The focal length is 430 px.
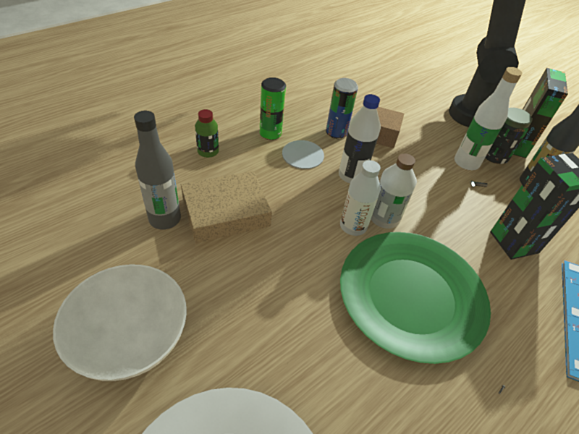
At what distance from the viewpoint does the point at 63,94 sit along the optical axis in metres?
1.046

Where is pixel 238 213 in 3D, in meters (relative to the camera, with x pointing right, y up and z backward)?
(-0.093, 0.007, -0.786)

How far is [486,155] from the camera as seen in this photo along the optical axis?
1006 mm

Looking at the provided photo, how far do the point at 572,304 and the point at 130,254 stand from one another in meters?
0.778

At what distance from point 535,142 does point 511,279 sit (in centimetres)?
38.6

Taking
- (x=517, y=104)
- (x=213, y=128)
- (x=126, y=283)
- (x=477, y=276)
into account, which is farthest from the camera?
(x=517, y=104)

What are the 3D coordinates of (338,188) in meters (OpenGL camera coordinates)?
(0.103, 0.060, -0.912)

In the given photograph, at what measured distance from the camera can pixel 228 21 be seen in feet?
4.480

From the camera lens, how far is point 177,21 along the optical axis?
4.388 ft

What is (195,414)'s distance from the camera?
585 millimetres

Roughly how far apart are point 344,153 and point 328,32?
0.662 m

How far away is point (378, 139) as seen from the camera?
3.318 ft

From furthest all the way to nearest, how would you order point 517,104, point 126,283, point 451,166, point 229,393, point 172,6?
point 172,6 → point 517,104 → point 451,166 → point 126,283 → point 229,393

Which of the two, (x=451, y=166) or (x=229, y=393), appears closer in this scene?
(x=229, y=393)

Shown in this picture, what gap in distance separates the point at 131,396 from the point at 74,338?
117mm

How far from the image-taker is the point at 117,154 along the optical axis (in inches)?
36.36

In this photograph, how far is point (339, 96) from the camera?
93.4 centimetres

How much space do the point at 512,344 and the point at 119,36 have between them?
4.086 feet

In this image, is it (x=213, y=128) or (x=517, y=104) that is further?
(x=517, y=104)

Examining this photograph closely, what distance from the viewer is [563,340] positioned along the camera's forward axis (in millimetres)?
719

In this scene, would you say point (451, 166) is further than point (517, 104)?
No

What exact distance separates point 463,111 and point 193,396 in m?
0.902

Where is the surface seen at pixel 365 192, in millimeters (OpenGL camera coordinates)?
(132, 42, -747)
